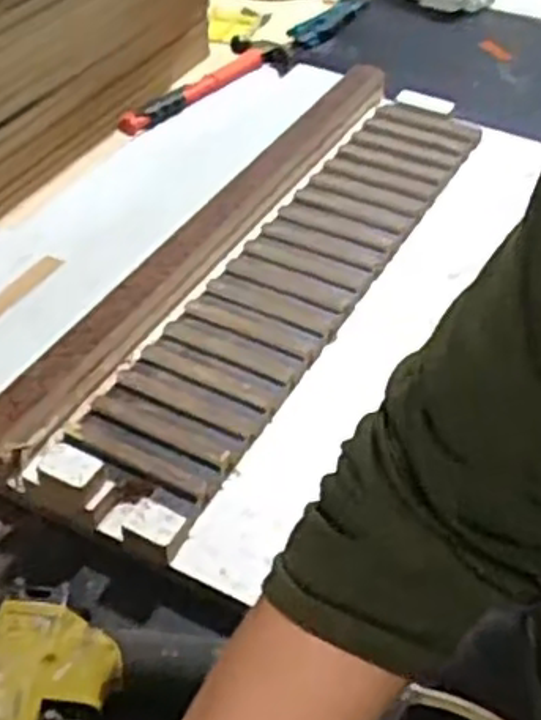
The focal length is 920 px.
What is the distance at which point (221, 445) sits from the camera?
2.099 ft

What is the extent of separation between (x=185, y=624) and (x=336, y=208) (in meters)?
0.446

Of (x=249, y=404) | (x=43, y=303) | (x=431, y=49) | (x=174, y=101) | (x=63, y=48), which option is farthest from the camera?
(x=431, y=49)

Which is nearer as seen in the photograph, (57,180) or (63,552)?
(63,552)

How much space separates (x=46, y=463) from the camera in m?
0.589

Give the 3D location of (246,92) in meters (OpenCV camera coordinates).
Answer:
(-0.027, -0.306, 1.051)

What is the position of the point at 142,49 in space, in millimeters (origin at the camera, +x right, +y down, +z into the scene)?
(-140, -341, 1011)

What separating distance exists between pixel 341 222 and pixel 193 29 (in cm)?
40.6

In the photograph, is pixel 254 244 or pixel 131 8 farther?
pixel 131 8

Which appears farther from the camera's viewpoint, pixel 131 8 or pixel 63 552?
pixel 131 8

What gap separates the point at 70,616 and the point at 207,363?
0.230 meters

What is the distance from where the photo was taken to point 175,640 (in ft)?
1.749

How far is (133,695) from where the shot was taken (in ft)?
1.726

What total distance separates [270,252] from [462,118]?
33.6cm

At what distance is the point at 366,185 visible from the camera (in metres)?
0.902

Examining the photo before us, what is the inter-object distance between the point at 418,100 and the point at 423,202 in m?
0.187

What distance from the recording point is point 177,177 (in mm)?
935

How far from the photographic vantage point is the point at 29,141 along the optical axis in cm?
90.1

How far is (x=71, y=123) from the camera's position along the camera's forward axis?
0.946 meters

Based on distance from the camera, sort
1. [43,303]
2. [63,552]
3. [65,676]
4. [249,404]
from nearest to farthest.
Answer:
1. [65,676]
2. [63,552]
3. [249,404]
4. [43,303]

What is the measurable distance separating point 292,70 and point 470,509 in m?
0.839

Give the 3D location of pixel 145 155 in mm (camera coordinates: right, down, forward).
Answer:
(-125, -206, 927)

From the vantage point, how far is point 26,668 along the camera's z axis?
510mm
